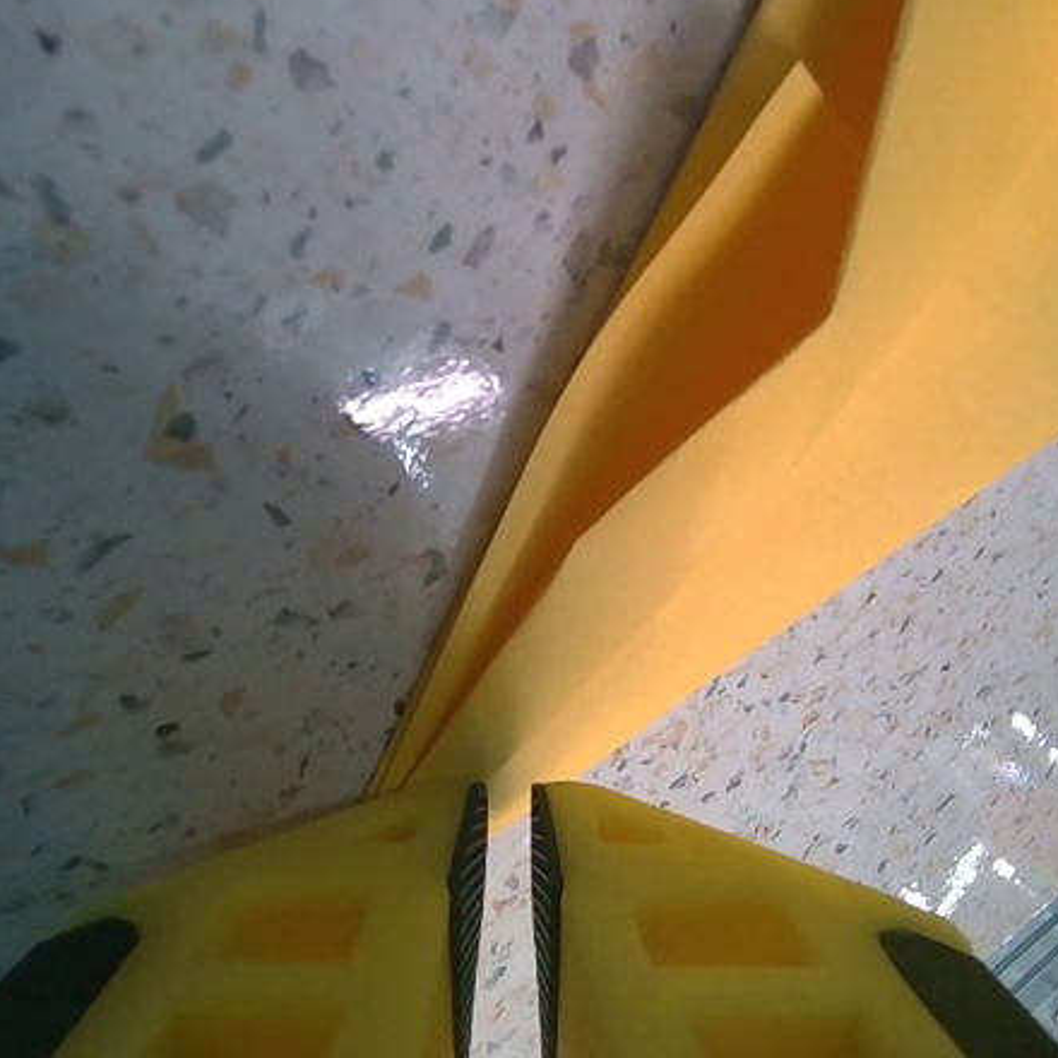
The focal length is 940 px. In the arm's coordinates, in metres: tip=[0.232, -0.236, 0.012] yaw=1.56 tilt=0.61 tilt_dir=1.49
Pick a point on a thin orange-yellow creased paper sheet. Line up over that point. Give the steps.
Thin orange-yellow creased paper sheet: pixel (938, 203)
Spot straight below the gripper: (489, 804)
Offset right in the image ≈ 0.054 m
Offset up in the image ≈ 0.054 m
Image right, in the arm's axes = (cos(yaw), sin(yaw)) = (cos(1.56), sin(1.56)) = (0.011, 1.000)
Image up, in the arm's axes = (-sin(yaw), cos(yaw)) = (-1.000, 0.011)
Move = offset right × image right + offset up × image up = 0.054 × (0.011, 1.000) + 0.054 × (-1.000, 0.011) = (-0.053, 0.055) m
Target = tip + move = (0.232, -0.236) + (-0.053, 0.055) = (0.179, -0.181) m
Distance to move = √((-0.053)² + 0.055²) = 0.076 m
Lined up to begin with (within 0.02 m)? 0.076 ≥ 0.02, so no
